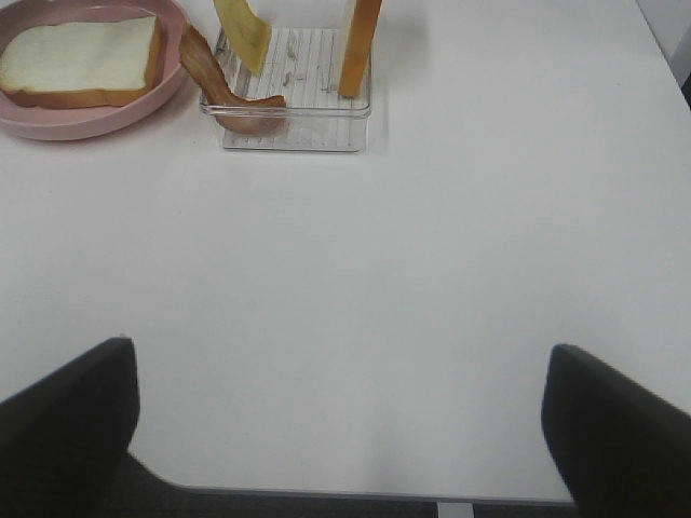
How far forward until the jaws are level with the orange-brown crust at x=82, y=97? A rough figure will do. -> approximately 38 cm
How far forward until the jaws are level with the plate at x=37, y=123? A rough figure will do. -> approximately 34 cm
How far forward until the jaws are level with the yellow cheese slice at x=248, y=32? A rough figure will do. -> approximately 43 cm
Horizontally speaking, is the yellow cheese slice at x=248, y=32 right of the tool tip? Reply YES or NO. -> NO
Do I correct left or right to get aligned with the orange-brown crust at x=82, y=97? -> left
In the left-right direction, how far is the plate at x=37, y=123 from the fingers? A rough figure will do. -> 24 cm to the left
